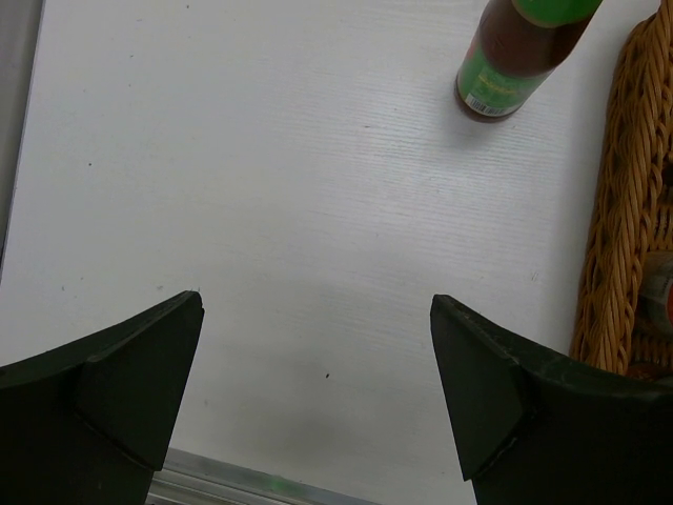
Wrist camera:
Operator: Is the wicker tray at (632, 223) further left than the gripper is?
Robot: No.
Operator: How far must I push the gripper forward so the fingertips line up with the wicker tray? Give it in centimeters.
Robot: 8.9 cm.
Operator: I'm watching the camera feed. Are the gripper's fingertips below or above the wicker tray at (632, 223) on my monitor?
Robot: Below.
